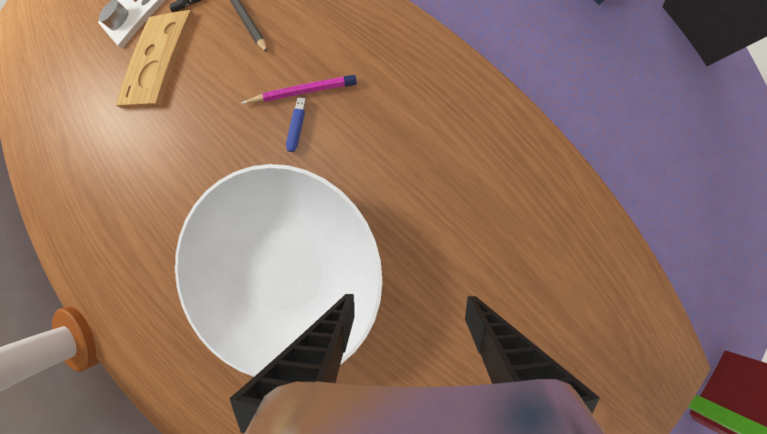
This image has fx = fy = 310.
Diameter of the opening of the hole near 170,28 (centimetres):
1.9cm
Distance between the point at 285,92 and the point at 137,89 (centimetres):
19.7cm
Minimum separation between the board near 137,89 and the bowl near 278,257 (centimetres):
15.2cm
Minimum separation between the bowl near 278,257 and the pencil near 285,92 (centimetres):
8.5cm
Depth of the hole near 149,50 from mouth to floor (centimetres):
0.5cm
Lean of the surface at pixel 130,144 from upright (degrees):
90°
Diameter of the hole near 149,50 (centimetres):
1.7cm
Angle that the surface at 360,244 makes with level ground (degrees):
54°
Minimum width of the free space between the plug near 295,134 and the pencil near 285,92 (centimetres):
0.4cm
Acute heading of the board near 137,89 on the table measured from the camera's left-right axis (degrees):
83°
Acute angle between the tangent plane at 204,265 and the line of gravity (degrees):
42°
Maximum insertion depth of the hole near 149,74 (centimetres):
0.4cm
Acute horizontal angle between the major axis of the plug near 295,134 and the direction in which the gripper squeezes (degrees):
83°
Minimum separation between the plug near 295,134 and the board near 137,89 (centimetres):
16.9cm
